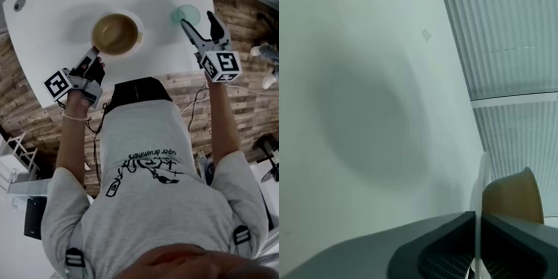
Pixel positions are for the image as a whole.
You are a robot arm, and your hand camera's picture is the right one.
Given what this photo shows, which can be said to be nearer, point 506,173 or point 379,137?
point 379,137

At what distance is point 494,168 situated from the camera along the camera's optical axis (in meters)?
0.752

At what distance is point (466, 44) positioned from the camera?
0.459 meters

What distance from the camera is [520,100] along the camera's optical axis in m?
0.460

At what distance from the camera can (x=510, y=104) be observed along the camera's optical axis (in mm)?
490

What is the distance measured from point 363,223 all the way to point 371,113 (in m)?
0.121

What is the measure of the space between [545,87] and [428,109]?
18.01 inches

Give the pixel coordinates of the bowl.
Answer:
(516,197)

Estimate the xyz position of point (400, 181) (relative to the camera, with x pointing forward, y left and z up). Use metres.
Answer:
(0.217, 0.026, -0.057)

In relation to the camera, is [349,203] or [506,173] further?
[506,173]

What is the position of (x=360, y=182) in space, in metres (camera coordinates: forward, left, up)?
(0.167, 0.063, -0.044)

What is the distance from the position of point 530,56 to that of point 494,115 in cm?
27.3

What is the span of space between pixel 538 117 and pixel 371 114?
600mm

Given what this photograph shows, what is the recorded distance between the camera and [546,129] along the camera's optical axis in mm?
483

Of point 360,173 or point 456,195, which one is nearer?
point 360,173

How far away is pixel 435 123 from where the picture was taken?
0.303 m

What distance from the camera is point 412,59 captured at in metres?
0.249

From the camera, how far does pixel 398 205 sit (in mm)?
208
